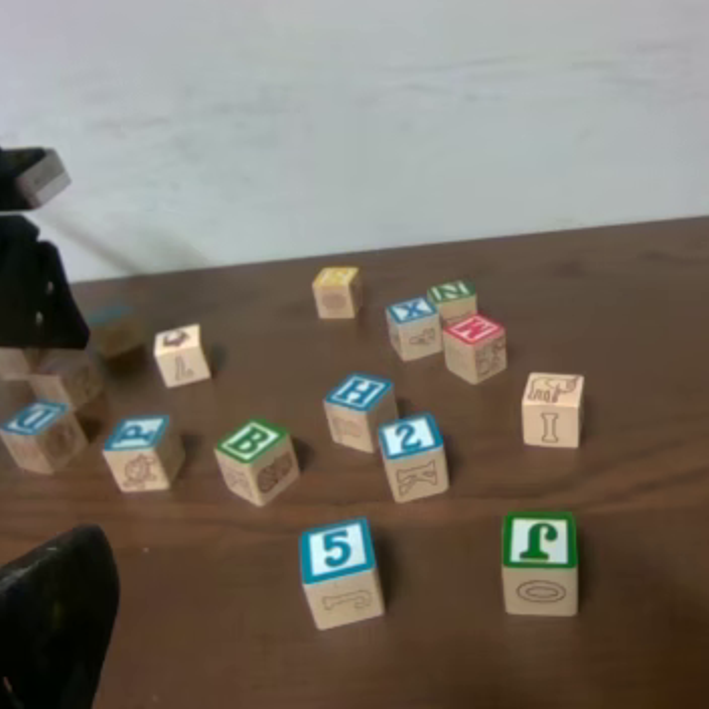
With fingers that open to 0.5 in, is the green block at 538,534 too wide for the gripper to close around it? yes
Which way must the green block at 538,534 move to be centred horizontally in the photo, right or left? left
